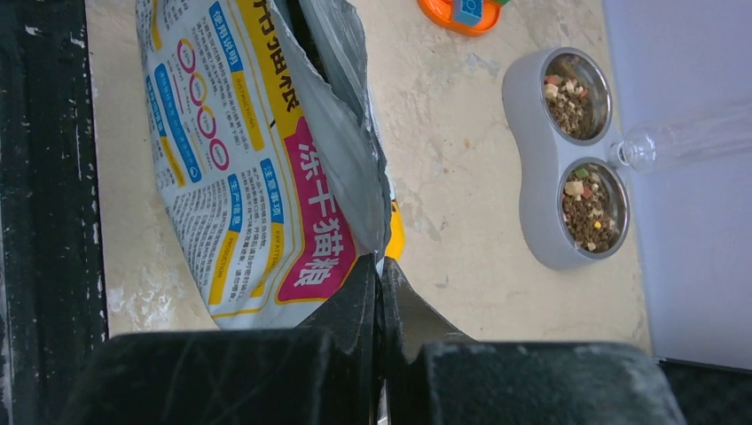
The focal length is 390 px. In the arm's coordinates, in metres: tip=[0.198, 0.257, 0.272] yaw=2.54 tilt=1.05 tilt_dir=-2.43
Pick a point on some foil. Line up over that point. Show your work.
Foil: at (239, 150)
Spot straight below the gripper: (273, 287)
Gap right in the image ≈ -0.050 m
Gap up in the image ≈ 0.069 m
Image right, in the arm's axes = (cos(yaw), sin(yaw)) = (cos(2.54), sin(2.54)) = (-0.824, 0.566)
Image up, in the arm's axes = (-sin(yaw), cos(yaw)) = (-0.566, -0.824)
Move = gap right × image right + gap up × image up = -0.050 × (-0.824, 0.566) + 0.069 × (-0.566, -0.824) = (0.002, -0.085) m
New position = tip + move = (0.198, 0.257) + (0.002, -0.085) = (0.200, 0.172) m
Distance to move = √(0.002² + (-0.085)²) = 0.085 m
Lined up before moving (within 0.02 m)? 0.085 ≥ 0.02, so no
